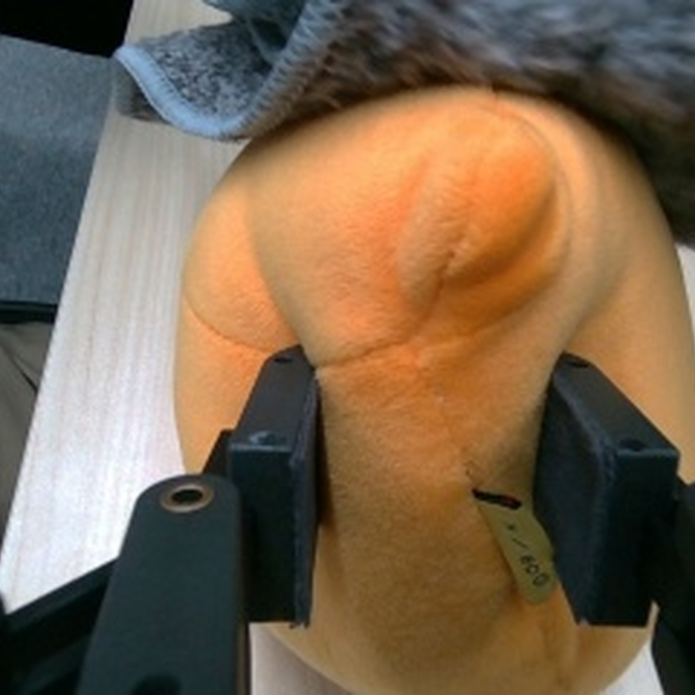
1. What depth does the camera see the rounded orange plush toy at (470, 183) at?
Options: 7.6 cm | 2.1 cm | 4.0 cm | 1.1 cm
7.6 cm
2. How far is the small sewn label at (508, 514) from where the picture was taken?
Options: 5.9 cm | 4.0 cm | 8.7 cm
8.7 cm
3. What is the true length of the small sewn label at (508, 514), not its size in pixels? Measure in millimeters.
17 mm
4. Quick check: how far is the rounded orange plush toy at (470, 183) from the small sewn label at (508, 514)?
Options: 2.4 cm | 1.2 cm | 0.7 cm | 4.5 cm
4.5 cm
